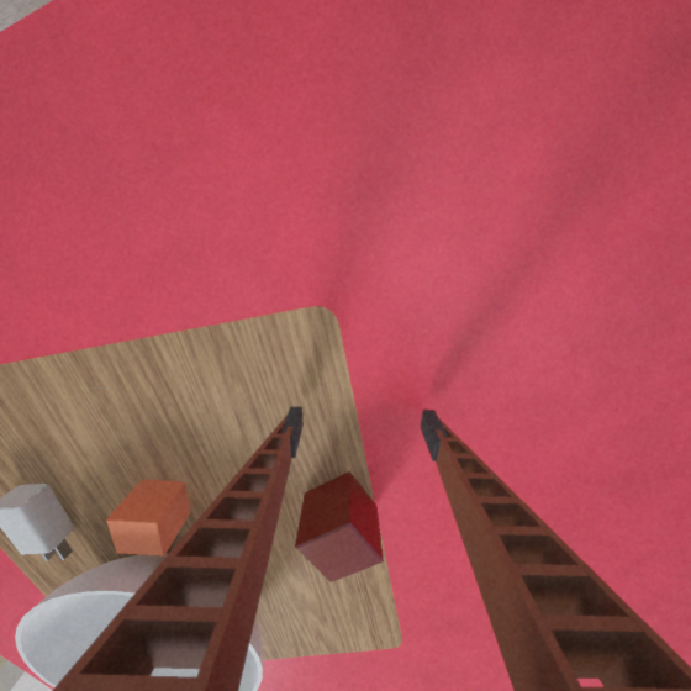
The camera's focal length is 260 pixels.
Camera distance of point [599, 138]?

11.5 cm

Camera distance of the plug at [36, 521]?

17.4 cm

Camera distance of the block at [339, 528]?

14.4 cm

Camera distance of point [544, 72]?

10.7 cm

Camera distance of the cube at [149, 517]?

15.7 cm

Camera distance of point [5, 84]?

11.0 cm

